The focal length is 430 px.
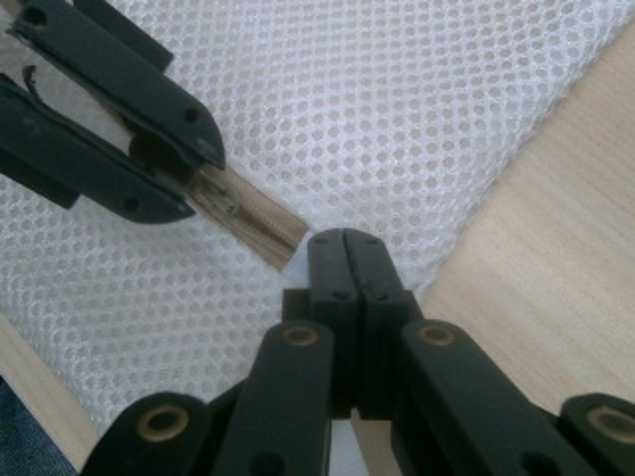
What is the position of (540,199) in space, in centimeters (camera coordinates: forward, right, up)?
(11.4, 5.8, 1.0)

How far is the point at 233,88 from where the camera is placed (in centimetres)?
12.2

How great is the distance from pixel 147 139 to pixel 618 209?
11.7cm

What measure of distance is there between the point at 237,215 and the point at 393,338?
0.198ft

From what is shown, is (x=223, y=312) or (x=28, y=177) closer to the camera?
(x=28, y=177)

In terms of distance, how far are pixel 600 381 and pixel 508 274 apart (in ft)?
0.109

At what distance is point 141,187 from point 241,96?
0.052m

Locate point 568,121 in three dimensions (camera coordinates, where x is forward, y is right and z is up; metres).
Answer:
(0.116, 0.066, 0.031)

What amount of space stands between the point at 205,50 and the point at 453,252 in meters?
0.091

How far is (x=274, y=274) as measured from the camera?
0.109m

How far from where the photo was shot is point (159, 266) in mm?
112

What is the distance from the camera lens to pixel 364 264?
0.257ft

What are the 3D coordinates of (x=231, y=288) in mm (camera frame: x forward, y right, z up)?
(110, -22, -13)

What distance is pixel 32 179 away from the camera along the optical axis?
3.07 inches

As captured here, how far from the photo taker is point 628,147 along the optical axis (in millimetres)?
114

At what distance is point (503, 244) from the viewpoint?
0.114 m

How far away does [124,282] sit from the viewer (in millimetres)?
113

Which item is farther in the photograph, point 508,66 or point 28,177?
point 508,66

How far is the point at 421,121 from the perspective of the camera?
0.115 meters

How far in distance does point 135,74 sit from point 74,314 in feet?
0.231
